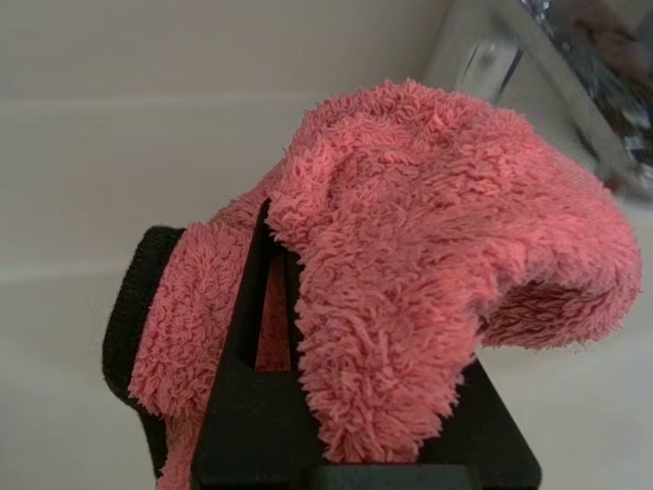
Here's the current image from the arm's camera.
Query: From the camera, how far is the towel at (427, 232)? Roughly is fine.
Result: 81 mm
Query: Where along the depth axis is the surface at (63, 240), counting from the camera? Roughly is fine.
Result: 285 mm
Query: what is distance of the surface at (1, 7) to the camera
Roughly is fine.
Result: 280 mm
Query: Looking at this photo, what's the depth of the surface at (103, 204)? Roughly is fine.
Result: 303 mm
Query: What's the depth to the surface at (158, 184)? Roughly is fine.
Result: 319 mm
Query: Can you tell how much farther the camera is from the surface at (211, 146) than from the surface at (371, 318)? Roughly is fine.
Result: 270 mm
